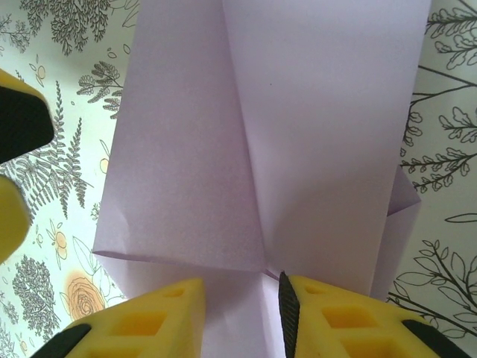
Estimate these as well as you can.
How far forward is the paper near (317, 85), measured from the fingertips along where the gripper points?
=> 2.2 centimetres or so.
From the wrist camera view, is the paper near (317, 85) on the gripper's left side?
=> No
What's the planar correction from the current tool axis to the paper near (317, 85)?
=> It's 2.2 centimetres to the right and 6.0 centimetres up in the gripper's frame.
